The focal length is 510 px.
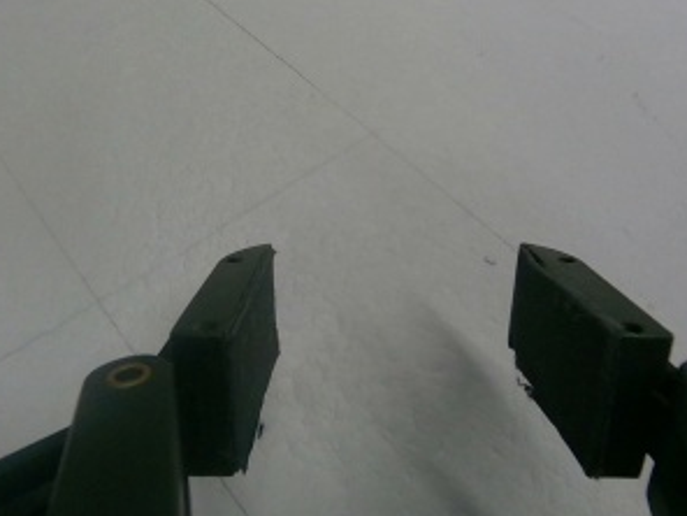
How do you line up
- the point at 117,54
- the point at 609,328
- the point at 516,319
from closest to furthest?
the point at 609,328, the point at 516,319, the point at 117,54

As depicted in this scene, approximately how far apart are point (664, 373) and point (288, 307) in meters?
0.082

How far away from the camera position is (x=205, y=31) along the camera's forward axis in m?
0.184

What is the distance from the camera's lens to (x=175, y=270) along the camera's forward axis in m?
0.130

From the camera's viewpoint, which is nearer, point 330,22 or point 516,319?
point 516,319

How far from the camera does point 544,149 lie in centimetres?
16.1

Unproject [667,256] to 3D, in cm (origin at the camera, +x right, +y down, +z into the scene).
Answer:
(9.2, 0.0, 14.1)

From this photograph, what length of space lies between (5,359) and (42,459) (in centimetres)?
6.8

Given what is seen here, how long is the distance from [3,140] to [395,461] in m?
0.144

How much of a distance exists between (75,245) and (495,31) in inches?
6.54

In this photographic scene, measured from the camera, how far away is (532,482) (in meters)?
0.107

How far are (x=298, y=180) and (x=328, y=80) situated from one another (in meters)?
0.046

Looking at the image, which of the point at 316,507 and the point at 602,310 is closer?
the point at 602,310

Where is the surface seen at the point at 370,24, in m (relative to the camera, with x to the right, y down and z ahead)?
(0.010, -0.089, 0.192)

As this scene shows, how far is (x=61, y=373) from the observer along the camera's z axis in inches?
4.53

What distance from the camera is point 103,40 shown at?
0.584ft

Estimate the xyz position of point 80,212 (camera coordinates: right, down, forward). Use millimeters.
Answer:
(-72, -12, 138)

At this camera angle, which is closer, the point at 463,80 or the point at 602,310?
the point at 602,310

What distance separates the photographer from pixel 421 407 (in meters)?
0.115

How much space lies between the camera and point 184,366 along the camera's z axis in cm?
7.0

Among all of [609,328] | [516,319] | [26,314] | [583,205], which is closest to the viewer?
[609,328]

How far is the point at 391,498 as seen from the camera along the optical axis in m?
0.104

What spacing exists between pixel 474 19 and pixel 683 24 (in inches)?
3.51
